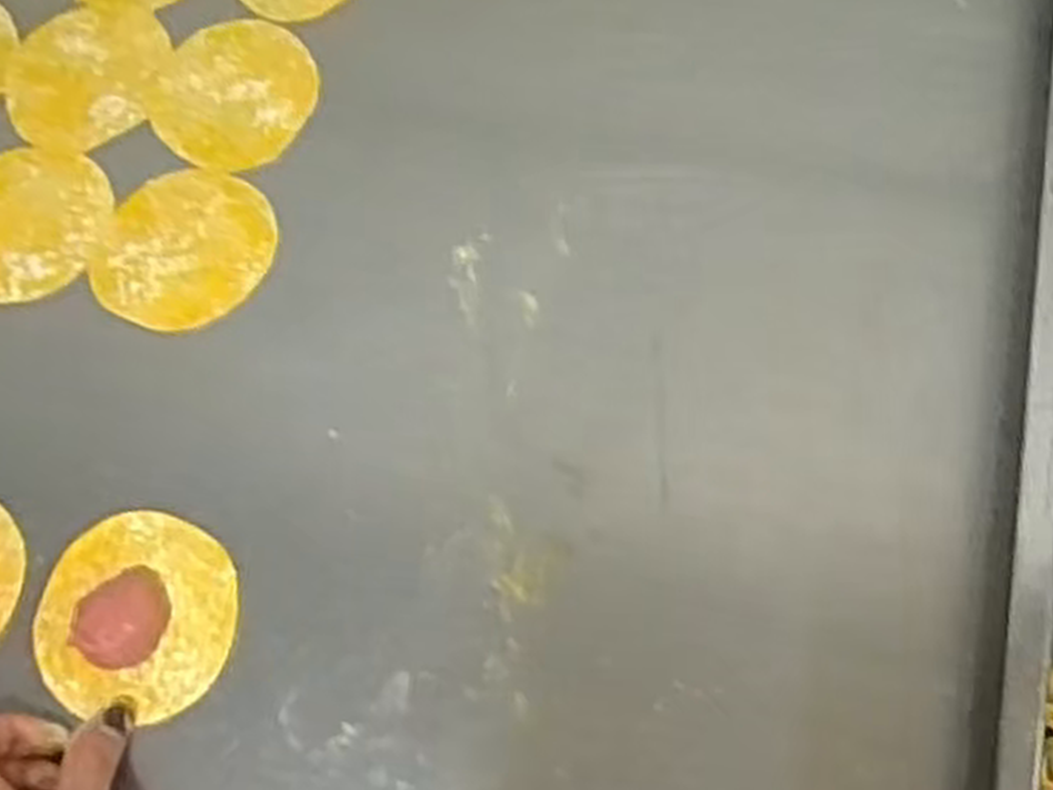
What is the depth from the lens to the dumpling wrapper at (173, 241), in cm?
57.3
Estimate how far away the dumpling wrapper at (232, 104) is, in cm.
60.5
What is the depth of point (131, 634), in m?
0.481
